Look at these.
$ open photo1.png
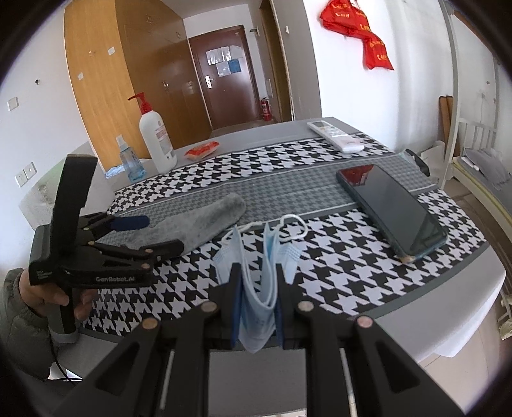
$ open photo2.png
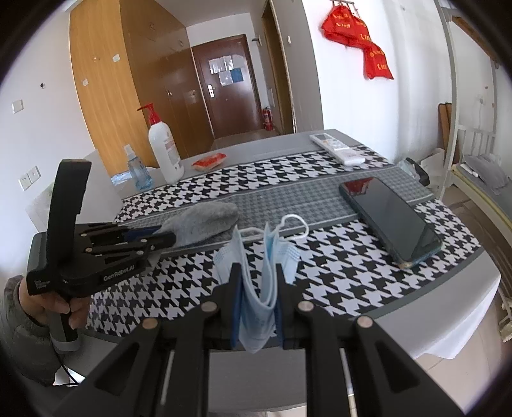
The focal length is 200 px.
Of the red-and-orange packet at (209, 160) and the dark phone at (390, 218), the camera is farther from the red-and-orange packet.
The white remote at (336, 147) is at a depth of 36 centimeters.
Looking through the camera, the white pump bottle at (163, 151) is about 37 centimeters away.
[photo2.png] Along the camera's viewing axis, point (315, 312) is 7 centimeters out.
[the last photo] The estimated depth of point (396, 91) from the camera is 98 centimeters.
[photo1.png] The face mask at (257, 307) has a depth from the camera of 9 centimeters.
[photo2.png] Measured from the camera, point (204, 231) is 23 centimeters away.
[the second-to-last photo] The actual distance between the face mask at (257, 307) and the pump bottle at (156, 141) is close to 39 centimeters.
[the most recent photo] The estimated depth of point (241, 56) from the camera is 265 centimeters.
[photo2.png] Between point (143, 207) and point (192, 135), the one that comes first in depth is point (143, 207).
